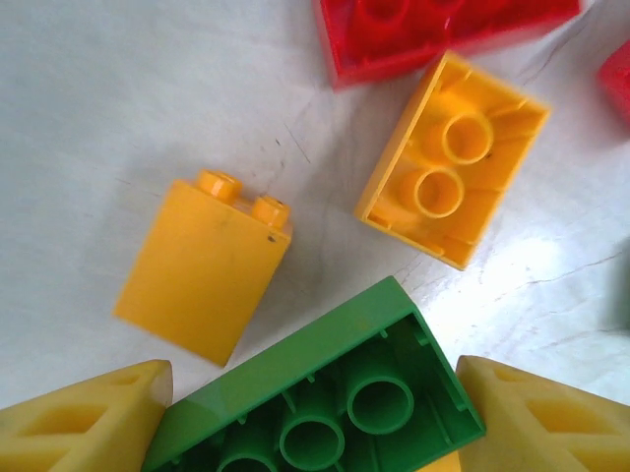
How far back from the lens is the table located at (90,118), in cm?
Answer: about 11.9 cm
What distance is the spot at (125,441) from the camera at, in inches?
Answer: about 2.7 in
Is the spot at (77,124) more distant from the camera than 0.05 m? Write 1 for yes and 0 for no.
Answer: 1
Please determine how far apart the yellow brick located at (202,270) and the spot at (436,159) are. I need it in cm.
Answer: about 7.1 cm
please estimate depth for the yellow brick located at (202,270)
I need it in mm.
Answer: about 95 mm
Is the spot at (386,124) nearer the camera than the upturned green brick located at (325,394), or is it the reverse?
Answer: the upturned green brick located at (325,394)
